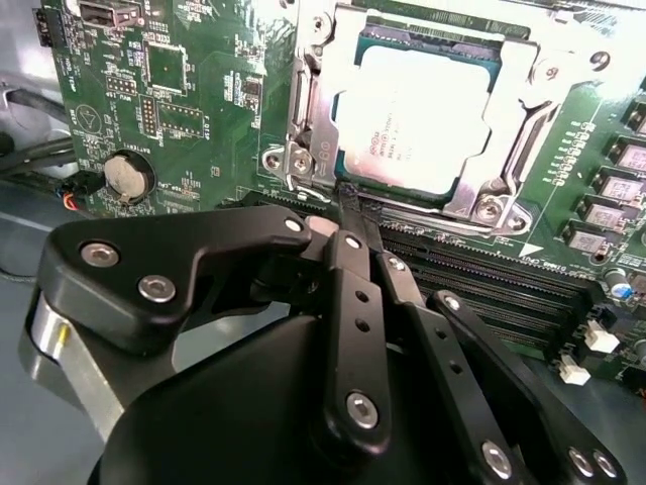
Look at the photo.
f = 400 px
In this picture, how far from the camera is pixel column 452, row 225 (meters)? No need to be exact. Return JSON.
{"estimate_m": 0.15}
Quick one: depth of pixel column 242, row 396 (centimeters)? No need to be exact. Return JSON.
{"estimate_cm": 6}
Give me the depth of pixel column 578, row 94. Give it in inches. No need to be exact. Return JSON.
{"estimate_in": 5}
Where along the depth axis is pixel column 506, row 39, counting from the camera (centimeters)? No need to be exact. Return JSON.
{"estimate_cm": 11}
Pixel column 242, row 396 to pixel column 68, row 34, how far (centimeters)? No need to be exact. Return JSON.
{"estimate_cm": 16}
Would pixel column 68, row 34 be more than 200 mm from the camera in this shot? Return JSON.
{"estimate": false}
